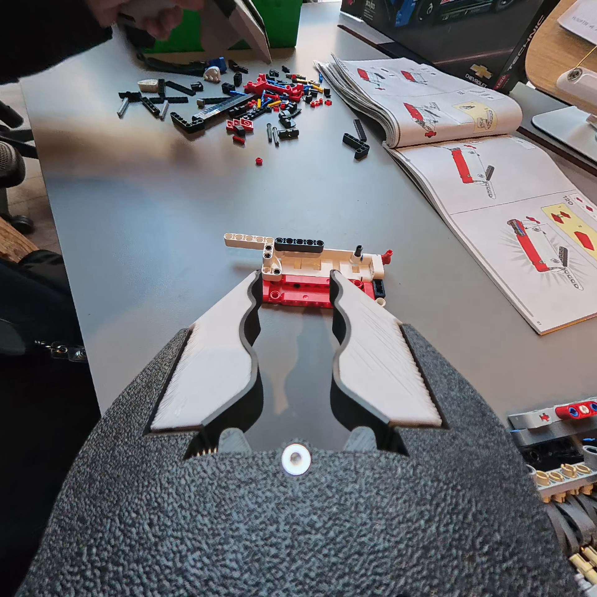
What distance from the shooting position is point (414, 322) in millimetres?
196

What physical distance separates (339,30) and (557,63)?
42.4 centimetres

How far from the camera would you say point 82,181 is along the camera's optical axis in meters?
0.24

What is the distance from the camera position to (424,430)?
0.06 meters

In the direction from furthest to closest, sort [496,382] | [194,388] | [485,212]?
[485,212]
[496,382]
[194,388]

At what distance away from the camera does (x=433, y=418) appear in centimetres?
6.4

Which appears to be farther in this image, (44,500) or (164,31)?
(164,31)

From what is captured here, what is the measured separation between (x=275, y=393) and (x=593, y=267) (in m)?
0.32

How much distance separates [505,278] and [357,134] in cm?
24.8

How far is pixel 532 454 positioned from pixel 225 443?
6.92 inches

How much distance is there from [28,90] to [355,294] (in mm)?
495

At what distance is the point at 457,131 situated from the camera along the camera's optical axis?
313 mm

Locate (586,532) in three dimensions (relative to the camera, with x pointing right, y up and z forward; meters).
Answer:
(0.127, -0.103, 0.110)

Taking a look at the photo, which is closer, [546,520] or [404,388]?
[546,520]

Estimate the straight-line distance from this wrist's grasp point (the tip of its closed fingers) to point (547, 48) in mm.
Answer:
452

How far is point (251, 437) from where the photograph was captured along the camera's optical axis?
0.15 metres

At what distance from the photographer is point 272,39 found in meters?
0.44

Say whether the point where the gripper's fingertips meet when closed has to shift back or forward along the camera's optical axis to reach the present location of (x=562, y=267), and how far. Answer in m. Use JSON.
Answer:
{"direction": "forward", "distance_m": 0.083}

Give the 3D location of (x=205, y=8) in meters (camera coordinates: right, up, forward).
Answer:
(-0.095, 0.295, 0.254)

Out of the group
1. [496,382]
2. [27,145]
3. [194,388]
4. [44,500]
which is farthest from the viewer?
[27,145]

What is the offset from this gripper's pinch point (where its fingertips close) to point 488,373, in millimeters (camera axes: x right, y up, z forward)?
(137, -68, 27)

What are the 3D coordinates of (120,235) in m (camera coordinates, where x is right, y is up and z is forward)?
(-0.153, 0.054, 0.215)

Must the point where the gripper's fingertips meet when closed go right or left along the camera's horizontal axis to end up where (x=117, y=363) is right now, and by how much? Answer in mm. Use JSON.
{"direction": "left", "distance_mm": 117}

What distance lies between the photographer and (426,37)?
470 millimetres

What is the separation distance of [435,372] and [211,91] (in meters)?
0.45

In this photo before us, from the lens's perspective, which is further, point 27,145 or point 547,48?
point 27,145

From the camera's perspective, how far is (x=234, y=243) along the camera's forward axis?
0.645 feet
